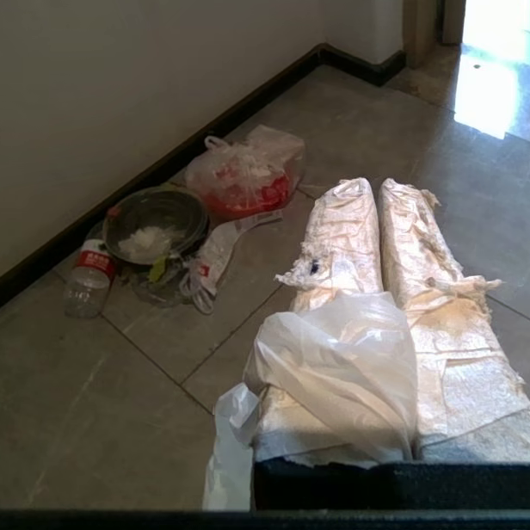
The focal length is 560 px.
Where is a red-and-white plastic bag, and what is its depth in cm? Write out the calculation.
Location: (245, 174)
Opposite edges: (187, 185), (302, 160)
Size in the image = √((302 − 187)² + (185 − 160)²) = 118 px
Real size ≈ 21.9 cm
Depth = focal length × real size ÷ size in the image = 560 × 21.9 ÷ 118 = 103.9 cm
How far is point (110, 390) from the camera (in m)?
0.841
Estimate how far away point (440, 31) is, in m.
1.373
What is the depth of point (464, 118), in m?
1.200
